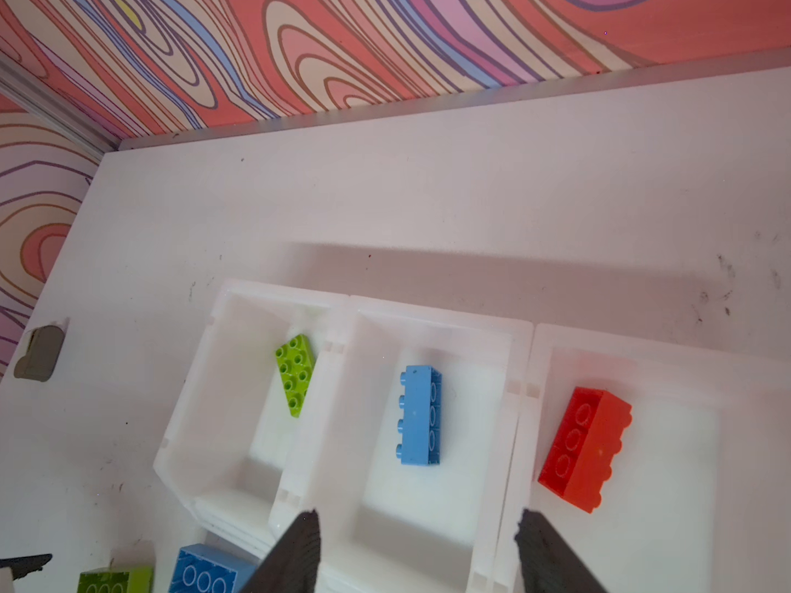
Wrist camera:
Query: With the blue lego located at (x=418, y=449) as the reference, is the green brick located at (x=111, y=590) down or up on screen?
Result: Down.
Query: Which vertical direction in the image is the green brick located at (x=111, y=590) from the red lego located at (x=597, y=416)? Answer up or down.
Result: Down.
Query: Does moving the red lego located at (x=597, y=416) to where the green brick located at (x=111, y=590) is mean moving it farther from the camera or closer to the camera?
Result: Farther.
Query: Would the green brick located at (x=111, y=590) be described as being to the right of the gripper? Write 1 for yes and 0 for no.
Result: 0
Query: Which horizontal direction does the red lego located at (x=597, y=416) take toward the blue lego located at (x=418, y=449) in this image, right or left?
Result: Left.
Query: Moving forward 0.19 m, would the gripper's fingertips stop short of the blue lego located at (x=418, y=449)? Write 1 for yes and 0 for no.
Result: 0
